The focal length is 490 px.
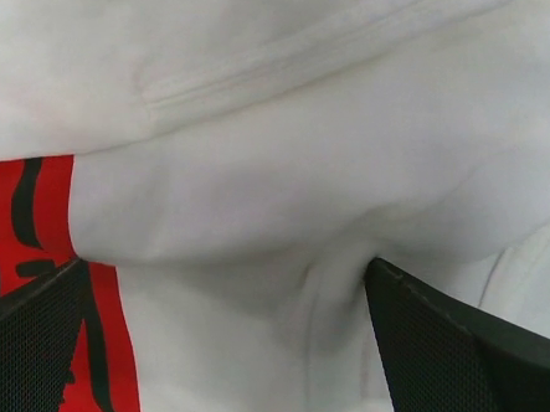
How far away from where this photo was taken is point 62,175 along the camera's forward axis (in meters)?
0.154

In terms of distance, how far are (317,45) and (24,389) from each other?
113 mm

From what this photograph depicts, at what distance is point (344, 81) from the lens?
0.144 m

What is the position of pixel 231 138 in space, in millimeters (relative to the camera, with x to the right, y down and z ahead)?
(-13, -20, 147)

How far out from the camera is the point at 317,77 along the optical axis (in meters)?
0.142

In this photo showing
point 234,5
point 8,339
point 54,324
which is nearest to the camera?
point 8,339

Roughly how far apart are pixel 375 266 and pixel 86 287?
0.086m

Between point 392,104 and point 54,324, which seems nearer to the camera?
point 54,324

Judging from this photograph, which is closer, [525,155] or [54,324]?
[54,324]

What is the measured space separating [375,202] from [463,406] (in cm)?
6.9

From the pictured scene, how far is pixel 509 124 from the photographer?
0.143 metres

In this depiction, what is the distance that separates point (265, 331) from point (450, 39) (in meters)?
0.108

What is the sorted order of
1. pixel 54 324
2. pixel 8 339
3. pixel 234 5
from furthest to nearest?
pixel 234 5 > pixel 54 324 > pixel 8 339

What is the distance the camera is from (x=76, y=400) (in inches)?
6.94

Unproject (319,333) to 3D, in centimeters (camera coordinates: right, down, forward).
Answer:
(1.5, 4.3, 16.7)

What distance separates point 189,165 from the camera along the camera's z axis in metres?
0.149

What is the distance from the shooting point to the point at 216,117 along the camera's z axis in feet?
0.483

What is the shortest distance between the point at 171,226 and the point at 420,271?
0.080 m

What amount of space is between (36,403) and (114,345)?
0.067 meters

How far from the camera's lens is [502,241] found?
0.497 feet

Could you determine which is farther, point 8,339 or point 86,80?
point 86,80

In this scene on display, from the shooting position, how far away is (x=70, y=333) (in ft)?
0.419

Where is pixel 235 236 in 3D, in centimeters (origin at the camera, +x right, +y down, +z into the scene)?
(-1.3, 1.0, 15.4)
